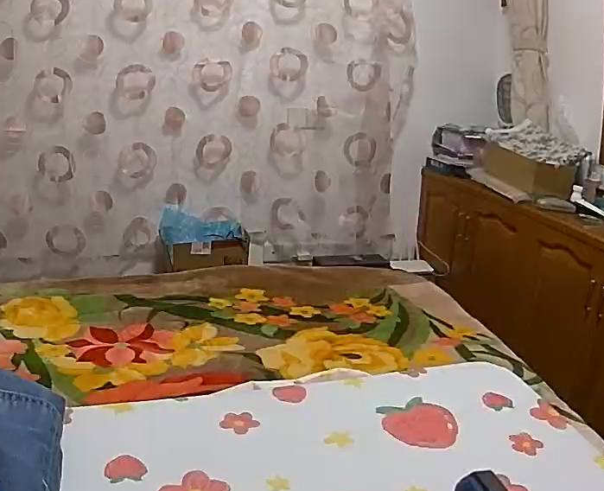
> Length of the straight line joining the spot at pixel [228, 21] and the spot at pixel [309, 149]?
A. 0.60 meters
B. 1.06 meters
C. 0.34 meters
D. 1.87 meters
A
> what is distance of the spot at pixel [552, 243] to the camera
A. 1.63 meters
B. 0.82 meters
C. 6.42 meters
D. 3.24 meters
A
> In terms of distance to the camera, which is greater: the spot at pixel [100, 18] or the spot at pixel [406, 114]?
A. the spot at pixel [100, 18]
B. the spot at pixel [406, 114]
B
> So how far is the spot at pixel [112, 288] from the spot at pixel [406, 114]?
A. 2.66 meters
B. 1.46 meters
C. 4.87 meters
B
